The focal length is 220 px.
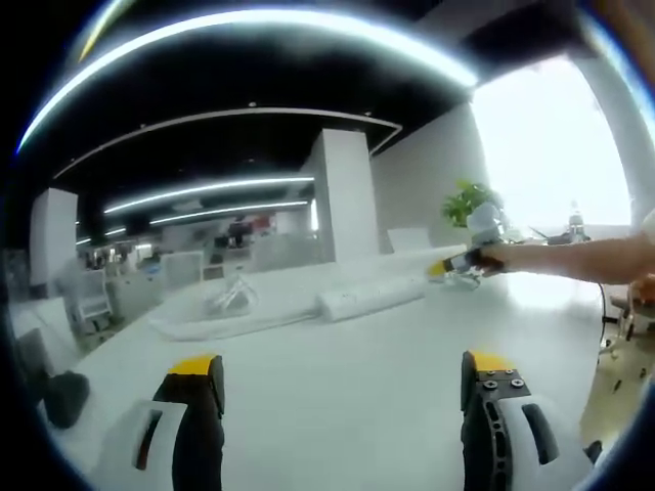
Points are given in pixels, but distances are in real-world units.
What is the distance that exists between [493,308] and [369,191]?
3319mm

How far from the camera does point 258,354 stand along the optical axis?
9.16 inches

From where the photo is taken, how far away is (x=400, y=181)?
3221 millimetres

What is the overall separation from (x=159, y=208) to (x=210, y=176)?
139.6 centimetres

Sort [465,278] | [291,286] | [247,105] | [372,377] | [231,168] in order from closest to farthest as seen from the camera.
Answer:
[372,377] → [465,278] → [291,286] → [247,105] → [231,168]

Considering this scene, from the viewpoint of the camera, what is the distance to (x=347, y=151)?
10.370 feet

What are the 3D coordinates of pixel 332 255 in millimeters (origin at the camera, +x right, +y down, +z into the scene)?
(-60, -22, 3365)

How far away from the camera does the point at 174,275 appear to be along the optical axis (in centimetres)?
148.3

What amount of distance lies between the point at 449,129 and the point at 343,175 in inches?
68.31

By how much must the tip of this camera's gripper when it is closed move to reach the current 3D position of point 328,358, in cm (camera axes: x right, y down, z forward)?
(-0.6, 6.0, 9.3)

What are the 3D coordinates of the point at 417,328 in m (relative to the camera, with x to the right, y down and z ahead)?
(0.106, 0.095, 0.259)

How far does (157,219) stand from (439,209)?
5.332 metres

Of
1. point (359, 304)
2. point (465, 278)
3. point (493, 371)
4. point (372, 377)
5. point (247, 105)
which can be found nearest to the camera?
point (493, 371)

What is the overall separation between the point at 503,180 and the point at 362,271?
6.715 ft

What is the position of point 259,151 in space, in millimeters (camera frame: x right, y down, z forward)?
(-1370, -1875, 3388)

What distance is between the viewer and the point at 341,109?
8.075 ft

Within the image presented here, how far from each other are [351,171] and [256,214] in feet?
7.537

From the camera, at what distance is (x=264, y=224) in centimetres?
444.3

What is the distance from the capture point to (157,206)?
342.1cm

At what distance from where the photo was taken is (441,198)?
2.527 m

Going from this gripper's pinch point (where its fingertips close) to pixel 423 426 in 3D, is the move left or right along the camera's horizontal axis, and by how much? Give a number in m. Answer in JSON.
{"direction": "right", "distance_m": 0.061}

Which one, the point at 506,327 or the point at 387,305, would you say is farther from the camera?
the point at 387,305

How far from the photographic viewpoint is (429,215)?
9.170 feet

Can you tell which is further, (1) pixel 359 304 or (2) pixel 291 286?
(2) pixel 291 286

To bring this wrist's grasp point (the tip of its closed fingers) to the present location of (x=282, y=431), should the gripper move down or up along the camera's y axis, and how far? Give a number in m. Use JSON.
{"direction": "down", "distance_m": 0.073}

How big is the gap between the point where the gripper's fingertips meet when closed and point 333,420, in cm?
6.8

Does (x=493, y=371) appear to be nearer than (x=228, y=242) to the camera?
Yes
